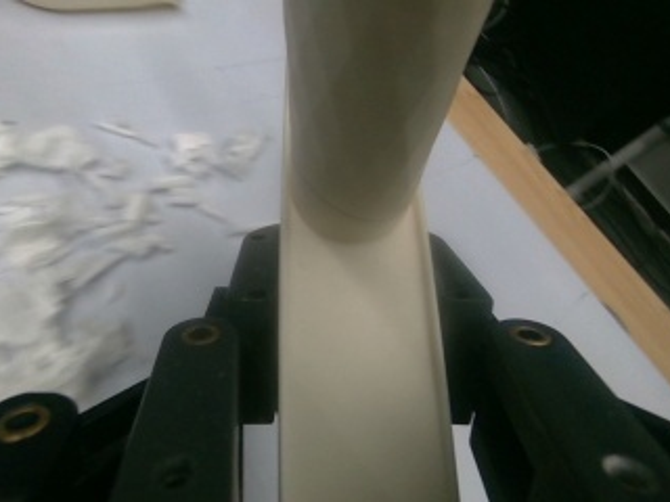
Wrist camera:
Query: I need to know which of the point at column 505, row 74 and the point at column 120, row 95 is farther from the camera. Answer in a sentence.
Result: Measured from the camera, the farther of the point at column 505, row 74 and the point at column 120, row 95 is the point at column 505, row 74.
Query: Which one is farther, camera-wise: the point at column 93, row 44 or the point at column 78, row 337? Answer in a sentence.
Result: Ranking the point at column 93, row 44 and the point at column 78, row 337 by depth, the farther comes out as the point at column 93, row 44.
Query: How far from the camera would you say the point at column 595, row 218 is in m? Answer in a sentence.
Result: The point at column 595, row 218 lies at roughly 1.566 m from the camera.
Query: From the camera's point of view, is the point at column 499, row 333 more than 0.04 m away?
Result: yes
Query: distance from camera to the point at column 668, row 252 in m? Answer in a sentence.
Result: The estimated depth of the point at column 668, row 252 from the camera is 1.439 m.
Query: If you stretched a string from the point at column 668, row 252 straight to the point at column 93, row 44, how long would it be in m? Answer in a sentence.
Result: The point at column 668, row 252 and the point at column 93, row 44 are 1.657 m apart.
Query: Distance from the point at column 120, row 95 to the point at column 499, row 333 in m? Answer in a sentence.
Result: The actual distance between the point at column 499, row 333 and the point at column 120, row 95 is close to 0.234 m.
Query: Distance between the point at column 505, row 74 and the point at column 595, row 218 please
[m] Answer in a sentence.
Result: A straight line from the point at column 505, row 74 to the point at column 595, row 218 would be 0.610 m long.
